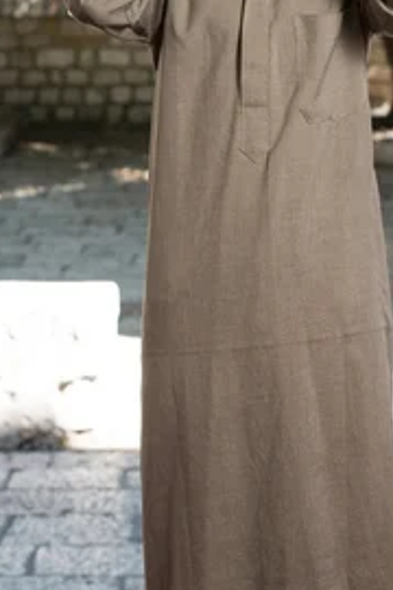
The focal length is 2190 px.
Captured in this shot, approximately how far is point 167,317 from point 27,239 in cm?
1036

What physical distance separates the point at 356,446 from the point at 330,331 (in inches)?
7.7

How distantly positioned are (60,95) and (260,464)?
20362 mm

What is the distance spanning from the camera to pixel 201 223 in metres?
3.57

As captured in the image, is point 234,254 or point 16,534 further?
point 16,534

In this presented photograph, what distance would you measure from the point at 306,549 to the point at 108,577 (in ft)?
7.82

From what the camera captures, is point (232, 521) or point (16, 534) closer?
point (232, 521)

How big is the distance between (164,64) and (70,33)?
20228 mm

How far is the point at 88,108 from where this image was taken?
931 inches

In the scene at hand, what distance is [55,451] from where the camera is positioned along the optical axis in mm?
7512

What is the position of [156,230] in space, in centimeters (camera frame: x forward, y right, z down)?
(363, -7, -11)

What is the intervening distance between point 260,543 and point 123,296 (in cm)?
780

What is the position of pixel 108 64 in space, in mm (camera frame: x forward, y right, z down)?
(23596, -951, -2479)

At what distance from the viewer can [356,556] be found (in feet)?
11.8

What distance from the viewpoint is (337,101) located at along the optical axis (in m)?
3.60

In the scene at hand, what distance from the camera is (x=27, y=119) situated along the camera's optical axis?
23483 millimetres

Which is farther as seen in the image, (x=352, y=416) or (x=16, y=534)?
(x=16, y=534)

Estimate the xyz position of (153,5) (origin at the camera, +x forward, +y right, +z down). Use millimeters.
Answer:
(3627, -70, -479)

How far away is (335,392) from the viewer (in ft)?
11.7

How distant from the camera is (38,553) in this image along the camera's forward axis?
610cm

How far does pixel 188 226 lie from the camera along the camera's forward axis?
11.7ft
